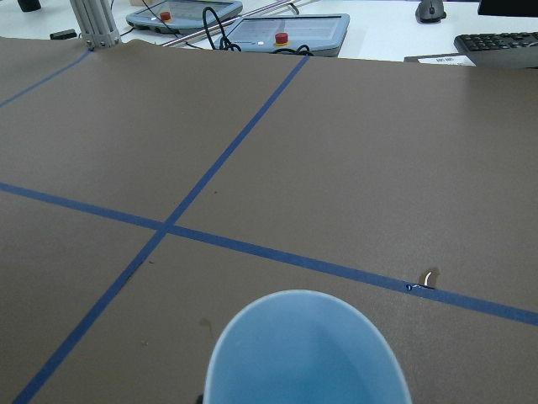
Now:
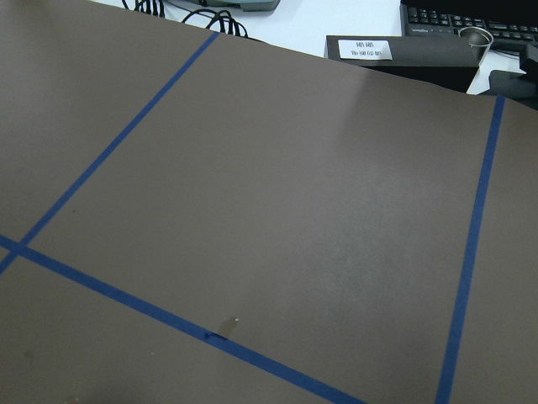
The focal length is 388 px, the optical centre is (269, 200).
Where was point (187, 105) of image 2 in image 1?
[301, 105]
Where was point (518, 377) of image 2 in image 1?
out of view
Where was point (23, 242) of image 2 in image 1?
[169, 222]
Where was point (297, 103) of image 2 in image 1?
[409, 94]
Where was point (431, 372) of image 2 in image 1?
out of view
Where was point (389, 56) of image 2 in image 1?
[472, 64]
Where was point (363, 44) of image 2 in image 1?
[443, 59]
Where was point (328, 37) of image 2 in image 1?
[407, 58]
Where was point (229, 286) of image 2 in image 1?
[411, 240]
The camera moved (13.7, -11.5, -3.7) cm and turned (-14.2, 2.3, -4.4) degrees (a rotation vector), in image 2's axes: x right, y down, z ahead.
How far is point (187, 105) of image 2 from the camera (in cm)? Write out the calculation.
In image 1: (301, 105)
Lens distortion: small
Without the rotation = (301, 105) rotated by (14.2, -2.3, 4.4) degrees = (299, -3)
Disparity in x = 299 - 187 = 112 px
Pixels from centre = 299 - 269 = 30 px
Depth = (focal length * move right - pixels from centre * move ahead) / disparity = (388 * 13.7 - 30 * (-3.7)) / 112 = (5315.6 - (-111)) / 112 = 5426.6 / 112 = 48.5 cm
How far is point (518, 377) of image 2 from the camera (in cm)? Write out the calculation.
In image 1: out of view, so can't triangulate
Depth ~ 30.7 cm
